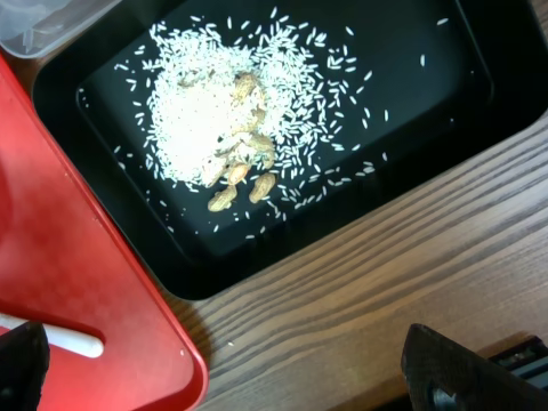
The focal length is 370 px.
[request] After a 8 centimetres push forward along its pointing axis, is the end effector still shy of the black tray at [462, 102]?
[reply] yes
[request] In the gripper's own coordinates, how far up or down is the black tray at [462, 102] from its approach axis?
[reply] Go 0.031 metres up.
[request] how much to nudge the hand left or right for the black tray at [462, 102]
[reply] I'd say 0.159 metres right.
